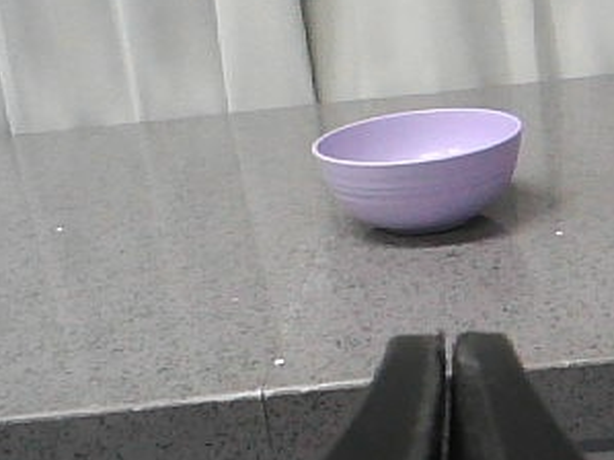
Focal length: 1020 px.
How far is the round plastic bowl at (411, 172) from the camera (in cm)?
61.5
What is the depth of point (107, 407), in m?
0.46
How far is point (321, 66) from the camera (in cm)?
108.4
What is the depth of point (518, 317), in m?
0.50
